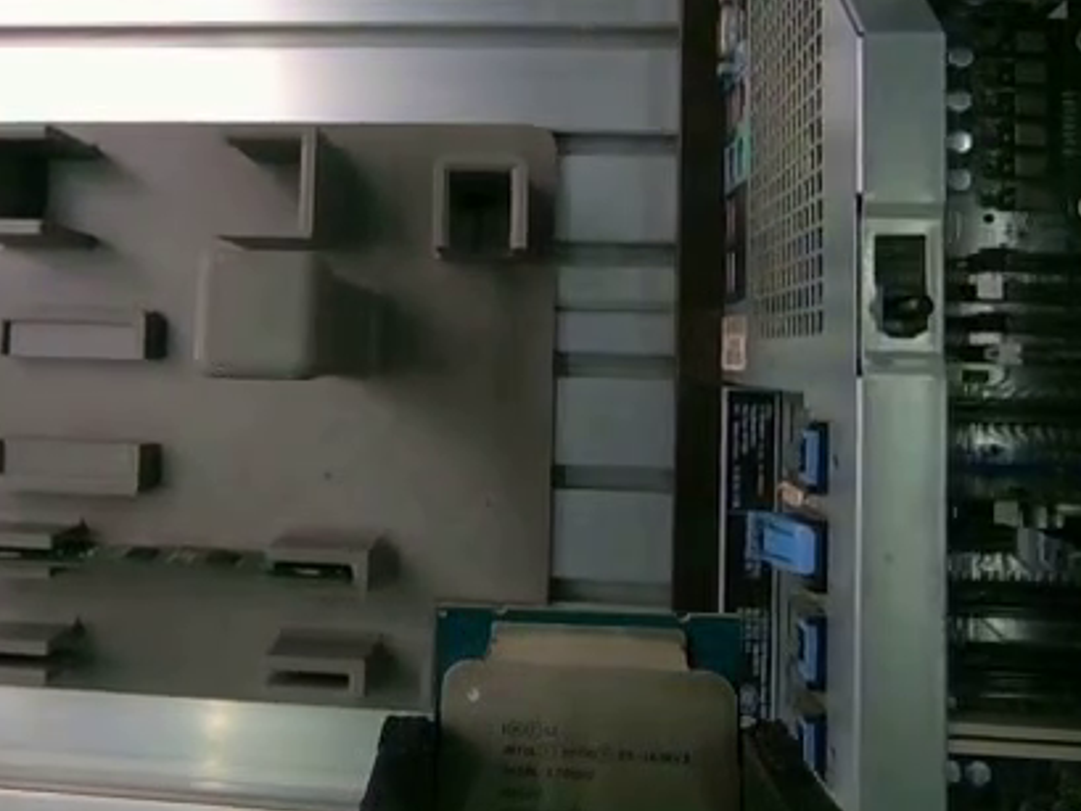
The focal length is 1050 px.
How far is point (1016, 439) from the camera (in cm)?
33.8
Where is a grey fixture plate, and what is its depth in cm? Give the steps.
Location: (146, 307)
Edges: (251, 697), (256, 129)
Size in pixels = √((256 - 251)² + (697 - 129)²) = 568 px
Real size ≈ 19.9 cm
Depth = focal length · real size / size in pixels = 1050 · 19.9 / 568 = 36.8 cm
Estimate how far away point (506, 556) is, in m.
0.36
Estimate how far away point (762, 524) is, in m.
0.24
